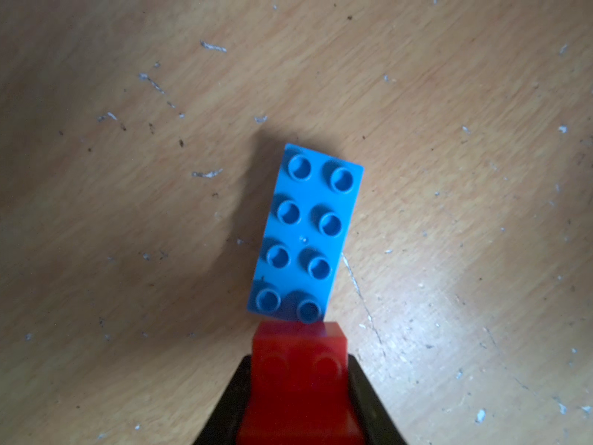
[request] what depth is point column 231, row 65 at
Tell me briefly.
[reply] Point column 231, row 65 has a depth from the camera of 4.3 inches.
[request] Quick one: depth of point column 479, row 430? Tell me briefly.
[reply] Seen from the camera, point column 479, row 430 lies at a depth of 5.2 inches.
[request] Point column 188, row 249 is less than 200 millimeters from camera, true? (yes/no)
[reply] yes
